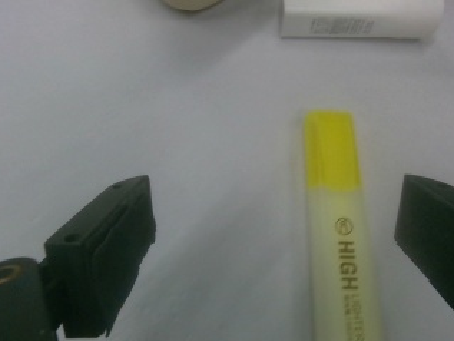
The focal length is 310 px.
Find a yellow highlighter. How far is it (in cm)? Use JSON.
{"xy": [344, 294], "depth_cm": 12.3}
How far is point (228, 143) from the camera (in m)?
0.158
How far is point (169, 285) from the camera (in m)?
0.133
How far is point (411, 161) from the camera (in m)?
0.161
